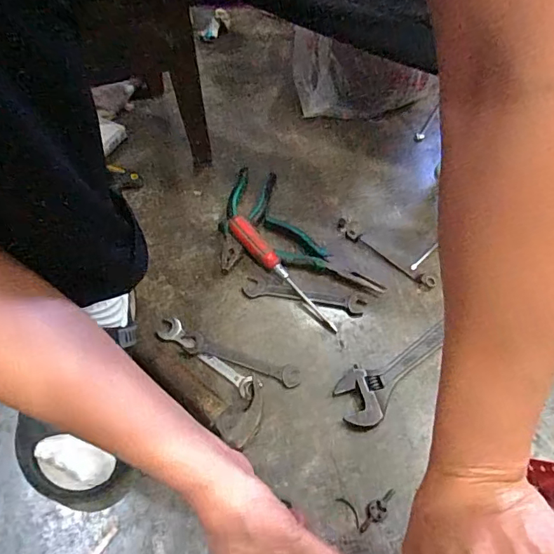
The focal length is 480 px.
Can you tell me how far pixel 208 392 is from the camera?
0.519 meters

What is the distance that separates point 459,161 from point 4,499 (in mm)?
522

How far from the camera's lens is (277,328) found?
1.988 feet

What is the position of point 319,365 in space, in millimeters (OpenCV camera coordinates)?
(52, 108, 580)

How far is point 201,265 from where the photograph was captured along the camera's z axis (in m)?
0.650

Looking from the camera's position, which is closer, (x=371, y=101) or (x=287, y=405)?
(x=287, y=405)

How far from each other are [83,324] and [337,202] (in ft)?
1.563

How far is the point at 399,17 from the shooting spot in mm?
510

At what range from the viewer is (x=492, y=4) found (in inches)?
7.14

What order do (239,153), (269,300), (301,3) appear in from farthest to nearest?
(239,153)
(269,300)
(301,3)

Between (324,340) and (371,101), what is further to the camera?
(371,101)

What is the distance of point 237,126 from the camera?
0.823m

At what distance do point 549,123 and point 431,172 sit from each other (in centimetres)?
62.9

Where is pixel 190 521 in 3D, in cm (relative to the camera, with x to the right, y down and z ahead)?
(-8.6, 24.5, 47.7)

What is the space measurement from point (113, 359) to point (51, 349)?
0.145 feet

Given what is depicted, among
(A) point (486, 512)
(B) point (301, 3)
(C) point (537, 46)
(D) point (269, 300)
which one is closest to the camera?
(C) point (537, 46)

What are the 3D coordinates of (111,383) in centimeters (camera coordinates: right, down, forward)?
(-11.2, 7.2, 32.3)

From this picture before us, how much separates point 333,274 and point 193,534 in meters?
0.349

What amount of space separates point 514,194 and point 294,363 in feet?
1.340

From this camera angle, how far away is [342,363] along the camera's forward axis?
22.93 inches

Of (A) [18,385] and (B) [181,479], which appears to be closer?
(A) [18,385]

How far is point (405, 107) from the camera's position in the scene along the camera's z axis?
0.814m

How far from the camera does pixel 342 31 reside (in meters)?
0.539
